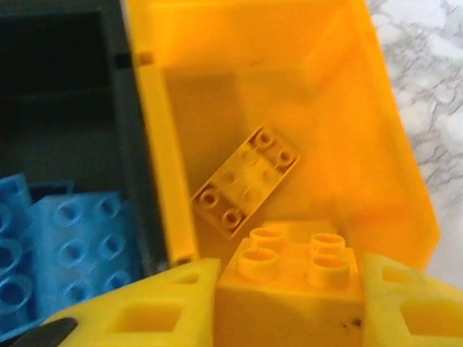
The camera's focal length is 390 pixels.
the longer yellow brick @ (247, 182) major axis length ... 0.063 metres.
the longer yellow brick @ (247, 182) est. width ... 0.032 metres.
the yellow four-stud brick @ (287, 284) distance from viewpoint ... 0.076 metres.
